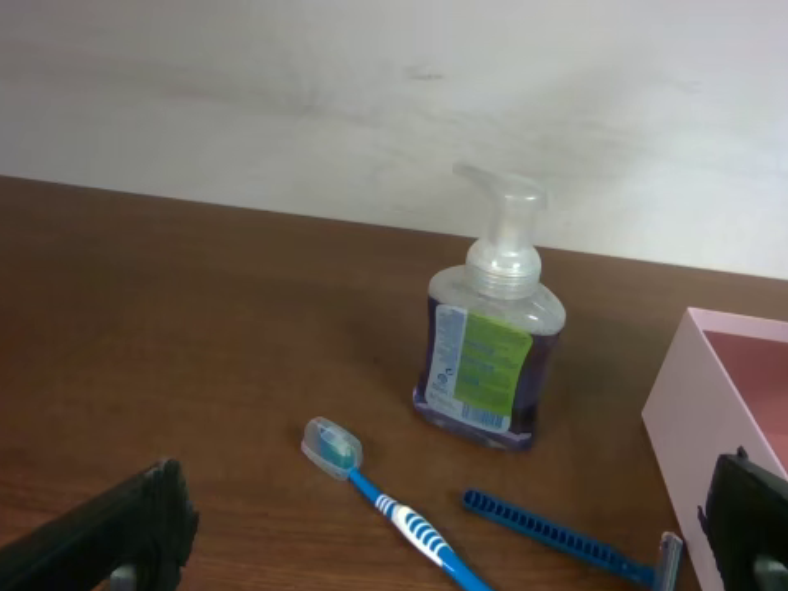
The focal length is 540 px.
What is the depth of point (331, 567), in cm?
25.6
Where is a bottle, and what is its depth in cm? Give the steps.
Position in the image: (494, 311)
Edges: (430, 295), (562, 323)
Size in pixels = √((562 - 430)² + (323 - 295)²) = 135 px
Real size ≈ 7.5 cm
Depth = focal length · real size / size in pixels = 540 · 7.5 / 135 = 30.0 cm
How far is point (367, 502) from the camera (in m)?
0.292
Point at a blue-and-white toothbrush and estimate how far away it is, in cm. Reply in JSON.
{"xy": [333, 451], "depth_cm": 29.9}
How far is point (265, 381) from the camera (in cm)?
36.7
